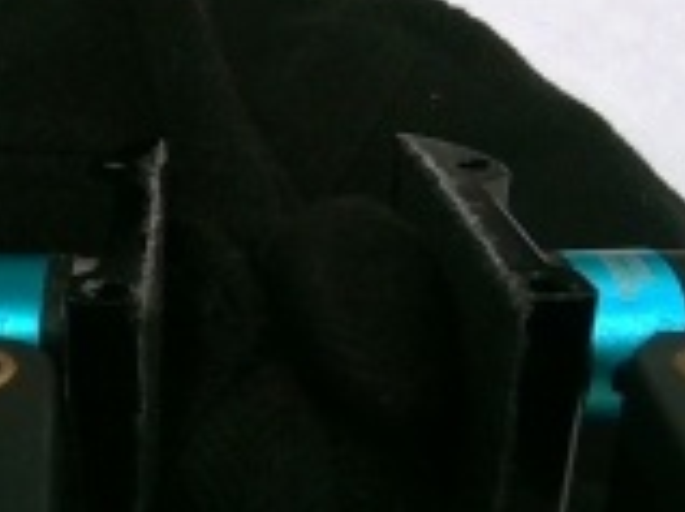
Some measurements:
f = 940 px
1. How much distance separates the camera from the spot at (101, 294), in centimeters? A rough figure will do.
8
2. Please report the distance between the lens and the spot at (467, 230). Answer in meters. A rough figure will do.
0.09
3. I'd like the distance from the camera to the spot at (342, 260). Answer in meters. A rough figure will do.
0.10
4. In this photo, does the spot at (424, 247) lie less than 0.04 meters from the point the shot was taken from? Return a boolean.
False
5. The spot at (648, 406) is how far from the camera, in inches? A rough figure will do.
3
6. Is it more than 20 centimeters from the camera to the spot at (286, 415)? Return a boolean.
False
